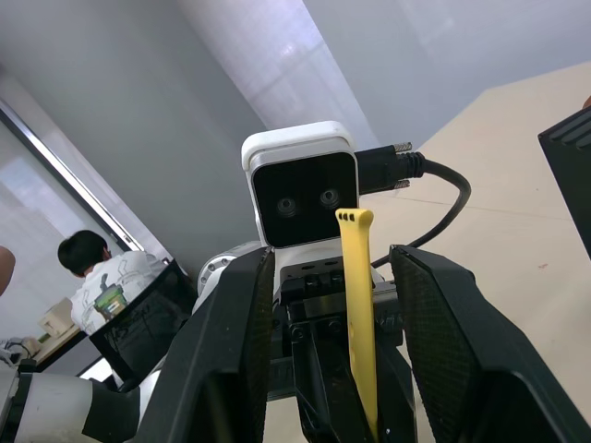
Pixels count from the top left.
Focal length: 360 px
1. How far does the camera sit from the spot at column 413, row 258, in inches? Roughly is fine. Digits only.
3
2. depth of the spot at column 283, row 135
(in inches) Roughly is fine. Digits only.
6
3. The spot at column 322, row 202 is further than the spot at column 354, row 429 by how much, in inches? Roughly is fine. Digits only.
2
4. Does the spot at column 285, row 240 appear closer to the camera than the spot at column 356, row 317 in this picture?
No
5. depth of the spot at column 310, row 185
(in inches) Roughly is fine. Digits only.
6
6. how far between the spot at column 354, row 429 and the spot at column 285, row 240
(in inches) Roughly is fine. Digits only.
3
